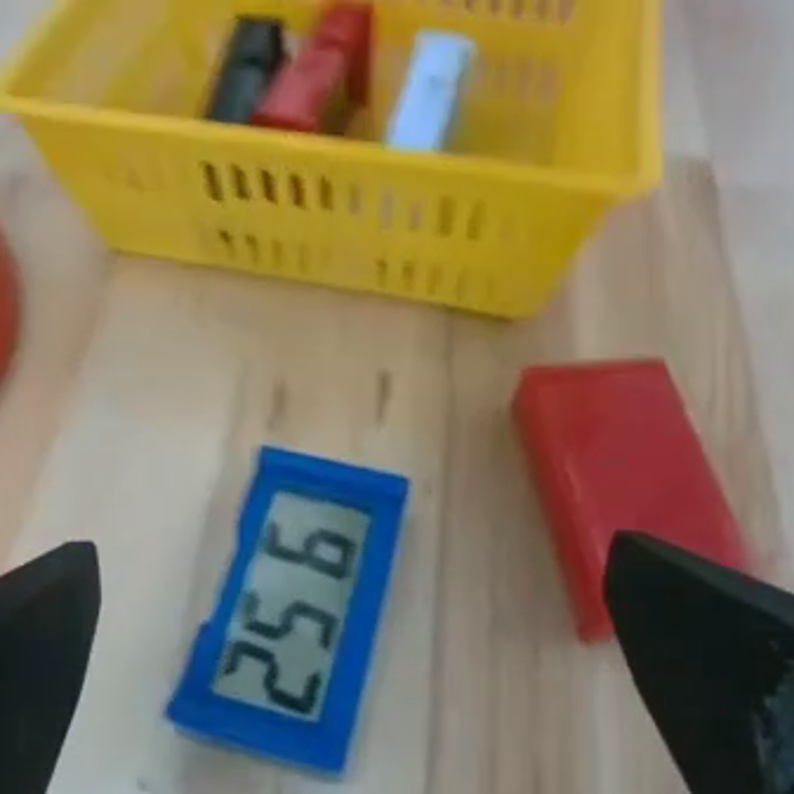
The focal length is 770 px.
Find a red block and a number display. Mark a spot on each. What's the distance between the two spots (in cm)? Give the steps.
Red block: at (632, 486), depth: about 16.2 cm
Number display: at (293, 609), depth: about 15.4 cm
Difference in the image plane: about 7.6 cm
Depth difference = 16.2 - 15.4 = 0.8 cm
Straight-line distance = sqrt(difference in the image plane^2 + depth difference^2) = sqrt(7.6^2 + 0.8^2) = 7.6 cm
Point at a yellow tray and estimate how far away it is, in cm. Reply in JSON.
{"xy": [312, 201], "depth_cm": 17.7}
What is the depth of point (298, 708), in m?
0.14
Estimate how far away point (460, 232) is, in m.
0.17
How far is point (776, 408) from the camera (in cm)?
19.0
